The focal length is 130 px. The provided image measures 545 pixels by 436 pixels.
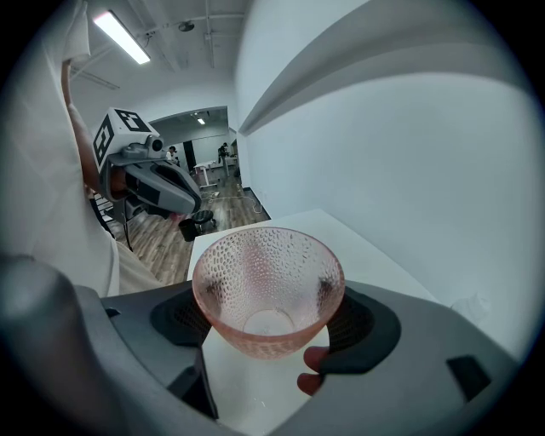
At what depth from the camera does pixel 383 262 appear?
326mm

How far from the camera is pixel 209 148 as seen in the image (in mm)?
4467

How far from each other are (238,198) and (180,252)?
5.991 feet

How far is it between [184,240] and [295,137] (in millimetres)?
1965

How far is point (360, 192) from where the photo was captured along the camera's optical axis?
449mm

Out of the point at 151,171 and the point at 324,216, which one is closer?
the point at 151,171

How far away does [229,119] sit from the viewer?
8.685 ft

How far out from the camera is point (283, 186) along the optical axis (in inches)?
48.84

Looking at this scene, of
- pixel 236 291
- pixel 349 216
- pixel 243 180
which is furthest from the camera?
pixel 243 180

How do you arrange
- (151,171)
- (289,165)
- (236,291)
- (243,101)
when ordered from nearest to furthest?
(236,291) < (151,171) < (289,165) < (243,101)

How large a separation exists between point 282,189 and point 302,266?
1.233 meters

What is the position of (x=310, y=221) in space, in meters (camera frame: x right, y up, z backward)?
(0.184, -0.026, -0.559)

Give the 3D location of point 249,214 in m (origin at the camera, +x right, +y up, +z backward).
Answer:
(-0.352, 0.032, -2.370)

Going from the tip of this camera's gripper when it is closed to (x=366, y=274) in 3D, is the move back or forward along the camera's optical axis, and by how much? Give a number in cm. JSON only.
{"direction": "forward", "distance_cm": 19.6}

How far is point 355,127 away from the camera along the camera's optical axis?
0.386m

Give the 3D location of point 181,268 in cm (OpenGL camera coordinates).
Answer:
(-102.3, -62.0, -129.3)

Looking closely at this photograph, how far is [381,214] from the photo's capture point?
1.236 ft

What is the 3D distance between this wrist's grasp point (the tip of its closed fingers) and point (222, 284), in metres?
0.036

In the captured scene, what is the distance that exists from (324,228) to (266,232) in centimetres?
47.7

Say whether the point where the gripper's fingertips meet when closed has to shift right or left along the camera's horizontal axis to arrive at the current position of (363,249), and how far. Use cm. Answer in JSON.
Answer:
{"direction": "right", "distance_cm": 33.6}

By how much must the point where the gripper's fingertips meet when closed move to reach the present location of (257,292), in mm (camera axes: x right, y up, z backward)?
(-3, -12, 6)

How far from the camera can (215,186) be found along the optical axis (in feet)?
13.641

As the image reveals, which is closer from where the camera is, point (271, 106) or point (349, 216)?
point (349, 216)

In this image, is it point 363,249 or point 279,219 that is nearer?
point 363,249

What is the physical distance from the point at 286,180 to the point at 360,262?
36.64 inches

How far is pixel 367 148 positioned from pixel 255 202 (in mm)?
2544

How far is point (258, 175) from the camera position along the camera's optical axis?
2.241 m
